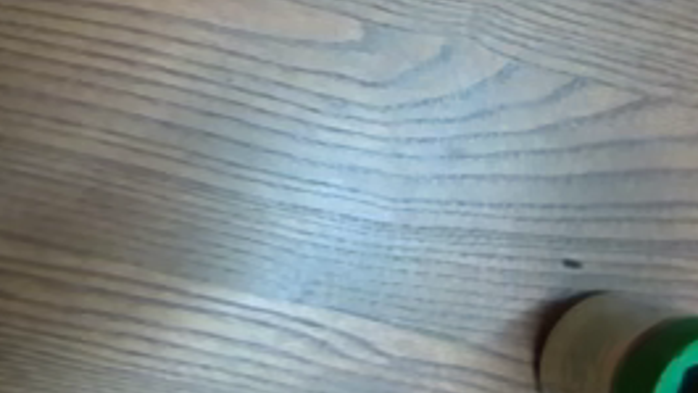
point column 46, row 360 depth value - 34.1 centimetres
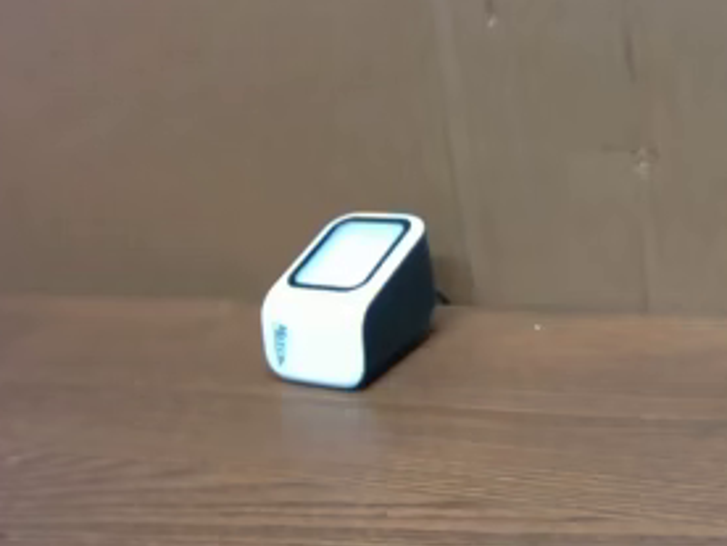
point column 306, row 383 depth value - 62.3 centimetres
